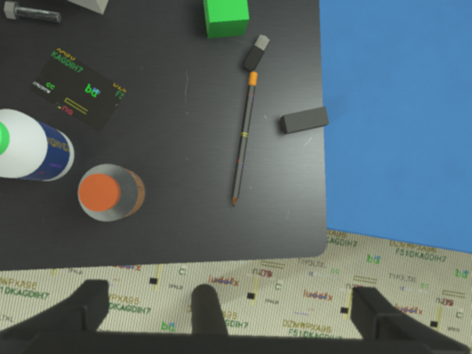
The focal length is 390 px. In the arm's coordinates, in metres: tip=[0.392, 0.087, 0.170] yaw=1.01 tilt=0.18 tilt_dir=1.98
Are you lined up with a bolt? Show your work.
Bolt: at (29, 12)
Spot straight below the gripper: (203, 233)
Gap right in the picture: about -0.186 m
Gap up in the picture: about 0.226 m
Picture right, in the arm's axes = (cos(yaw), sin(yaw)) = (cos(1.01), sin(1.01)) = (0.532, 0.847)
Picture up, in the arm's axes = (-sin(yaw), cos(yaw)) = (-0.847, 0.532)
Move = gap right * picture right + gap up * picture up = -0.186 * (0.532, 0.847) + 0.226 * (-0.847, 0.532) = (-0.290, -0.037) m
New position = tip + move = (0.392, 0.087) + (-0.290, -0.037) = (0.102, 0.050) m
Distance to move = sqrt((-0.290)^2 + (-0.037)^2) = 0.292 m
Lined up (within 0.02 m)? 0.292 >= 0.02, so no
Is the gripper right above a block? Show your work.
Block: at (304, 120)
Spot straight below the gripper: (203, 233)
Gap right in the picture: about 0.106 m
Gap up in the picture: about 0.126 m
Picture right, in the arm's axes = (cos(yaw), sin(yaw)) = (cos(1.01), sin(1.01)) = (0.532, 0.847)
Picture up, in the arm's axes = (-sin(yaw), cos(yaw)) = (-0.847, 0.532)
Move = gap right * picture right + gap up * picture up = 0.106 * (0.532, 0.847) + 0.126 * (-0.847, 0.532) = (-0.050, 0.157) m
New position = tip + move = (0.392, 0.087) + (-0.050, 0.157) = (0.342, 0.244) m
Distance to move = sqrt((-0.050)^2 + 0.157^2) = 0.165 m
Lined up (within 0.02 m)? 0.165 >= 0.02, so no
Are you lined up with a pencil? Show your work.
Pencil: at (243, 137)
Spot straight below the gripper: (203, 233)
Gap right in the picture: about 0.041 m
Gap up in the picture: about 0.106 m
Picture right, in the arm's axes = (cos(yaw), sin(yaw)) = (cos(1.01), sin(1.01)) = (0.532, 0.847)
Picture up, in the arm's axes = (-sin(yaw), cos(yaw)) = (-0.847, 0.532)
Move = gap right * picture right + gap up * picture up = 0.041 * (0.532, 0.847) + 0.106 * (-0.847, 0.532) = (-0.068, 0.091) m
New position = tip + move = (0.392, 0.087) + (-0.068, 0.091) = (0.324, 0.178) m
Distance to move = sqrt((-0.068)^2 + 0.091^2) = 0.114 m
Lined up (within 0.02 m)? 0.114 >= 0.02, so no
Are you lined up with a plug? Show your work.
Plug: at (255, 54)
Spot straight below the gripper: (203, 233)
Gap right in the picture: about 0.051 m
Gap up in the picture: about 0.195 m
Picture right, in the arm's axes = (cos(yaw), sin(yaw)) = (cos(1.01), sin(1.01)) = (0.532, 0.847)
Picture up, in the arm's axes = (-sin(yaw), cos(yaw)) = (-0.847, 0.532)
Move = gap right * picture right + gap up * picture up = 0.051 * (0.532, 0.847) + 0.195 * (-0.847, 0.532) = (-0.138, 0.147) m
New position = tip + move = (0.392, 0.087) + (-0.138, 0.147) = (0.254, 0.234) m
Distance to move = sqrt((-0.138)^2 + 0.147^2) = 0.202 m
Lined up (within 0.02 m)? 0.202 >= 0.02, so no
